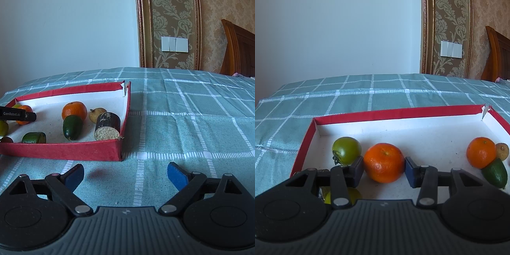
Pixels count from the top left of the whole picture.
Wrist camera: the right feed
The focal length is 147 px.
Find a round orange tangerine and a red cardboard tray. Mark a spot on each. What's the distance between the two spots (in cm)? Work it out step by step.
Round orange tangerine: at (384, 162), depth ≈ 13.6 cm
Red cardboard tray: at (400, 114), depth ≈ 22.4 cm
Offset across the image ≈ 5.7 cm
Depth offset = 22.4 − 13.6 = 8.8 cm
Distance = √(offset across the image² + depth offset²) = √(5.7² + 8.8²) = 10.5 cm
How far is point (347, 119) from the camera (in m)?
0.21
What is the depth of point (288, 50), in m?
0.53
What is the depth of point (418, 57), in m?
0.70
